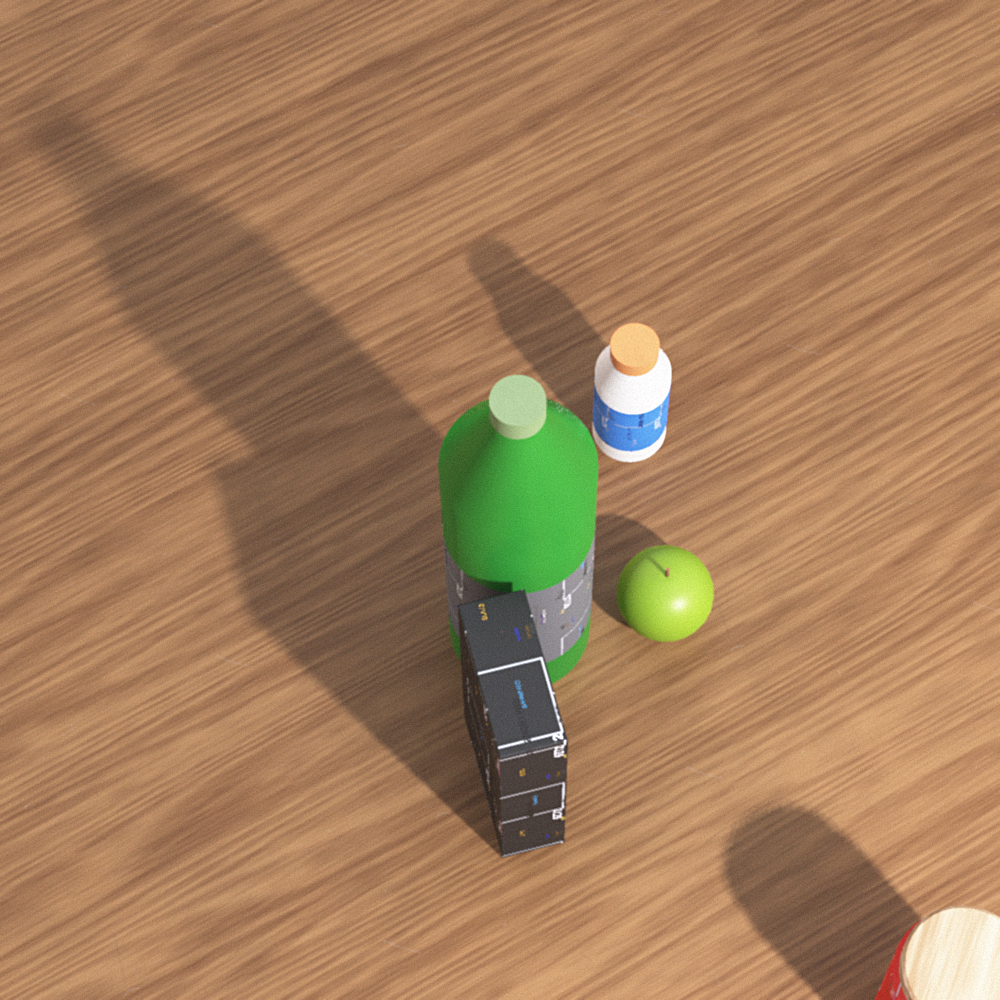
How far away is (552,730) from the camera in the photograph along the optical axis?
1.52 m

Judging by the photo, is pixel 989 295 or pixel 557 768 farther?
pixel 989 295

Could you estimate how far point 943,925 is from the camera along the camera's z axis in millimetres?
1526

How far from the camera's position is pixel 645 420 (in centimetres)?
174.1

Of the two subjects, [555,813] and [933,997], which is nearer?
[933,997]

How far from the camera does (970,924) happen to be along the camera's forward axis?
1.53 m

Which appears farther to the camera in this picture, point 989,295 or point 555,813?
point 989,295

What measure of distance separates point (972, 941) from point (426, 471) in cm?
48.1

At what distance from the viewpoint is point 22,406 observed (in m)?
1.81

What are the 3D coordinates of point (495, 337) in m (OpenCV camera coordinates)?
(-0.003, -0.106, 1.831)

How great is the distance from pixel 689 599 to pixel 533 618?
0.12 m

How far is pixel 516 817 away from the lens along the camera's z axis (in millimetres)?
1618

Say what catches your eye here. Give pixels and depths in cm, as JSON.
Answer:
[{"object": "box", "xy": [513, 722], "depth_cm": 152.7}]

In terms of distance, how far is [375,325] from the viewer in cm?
183.5

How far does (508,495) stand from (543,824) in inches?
9.53

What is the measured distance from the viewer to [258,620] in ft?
5.74

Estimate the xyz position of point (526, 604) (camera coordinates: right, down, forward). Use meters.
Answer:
(0.015, 0.058, 1.556)

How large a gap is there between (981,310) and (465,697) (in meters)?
0.45
